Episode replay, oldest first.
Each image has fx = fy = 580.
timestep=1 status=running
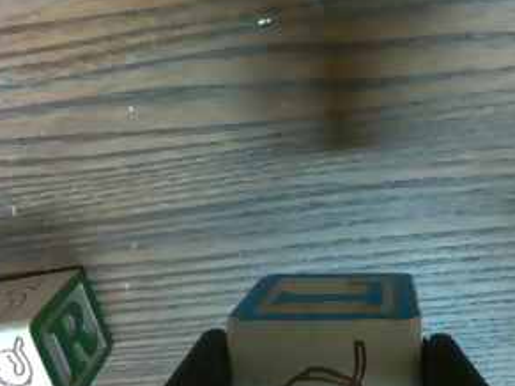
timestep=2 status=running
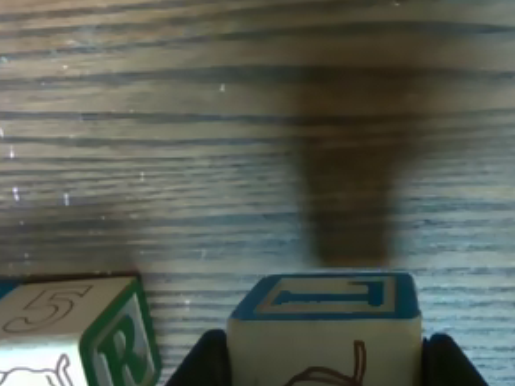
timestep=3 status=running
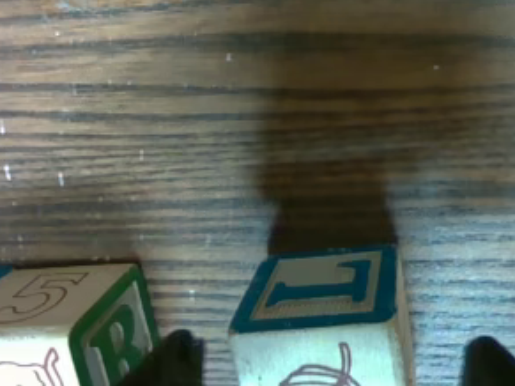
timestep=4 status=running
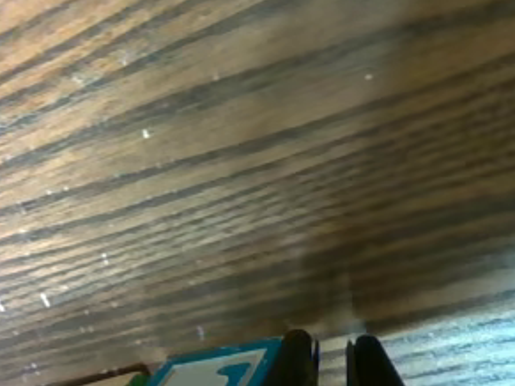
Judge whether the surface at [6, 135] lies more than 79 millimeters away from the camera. yep
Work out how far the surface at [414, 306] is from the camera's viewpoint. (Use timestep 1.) 89 millimeters
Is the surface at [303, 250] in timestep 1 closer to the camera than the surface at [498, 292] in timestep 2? nope
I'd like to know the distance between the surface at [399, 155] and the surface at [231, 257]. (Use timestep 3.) 45 millimeters
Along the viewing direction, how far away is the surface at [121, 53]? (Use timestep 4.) 100 millimeters
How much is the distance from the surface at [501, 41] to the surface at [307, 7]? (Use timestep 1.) 50 millimeters
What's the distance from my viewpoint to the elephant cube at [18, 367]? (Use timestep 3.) 117 millimeters
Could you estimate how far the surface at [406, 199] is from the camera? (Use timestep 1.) 155 millimeters
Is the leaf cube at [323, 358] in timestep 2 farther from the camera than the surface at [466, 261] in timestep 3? nope
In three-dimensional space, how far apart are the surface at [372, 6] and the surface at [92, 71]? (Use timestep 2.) 65 millimeters
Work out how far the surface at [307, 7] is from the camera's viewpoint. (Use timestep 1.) 141 millimeters
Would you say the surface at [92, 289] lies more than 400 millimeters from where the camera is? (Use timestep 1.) nope
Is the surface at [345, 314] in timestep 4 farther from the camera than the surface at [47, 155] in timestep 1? nope
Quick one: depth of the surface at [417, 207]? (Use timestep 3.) 117 millimeters
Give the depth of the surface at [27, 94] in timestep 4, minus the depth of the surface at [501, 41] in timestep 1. -24 millimeters
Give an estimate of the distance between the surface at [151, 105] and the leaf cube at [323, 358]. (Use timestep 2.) 74 millimeters
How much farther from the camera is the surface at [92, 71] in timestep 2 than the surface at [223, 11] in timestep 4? 45 millimeters
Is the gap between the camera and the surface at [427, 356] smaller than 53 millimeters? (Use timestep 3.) nope
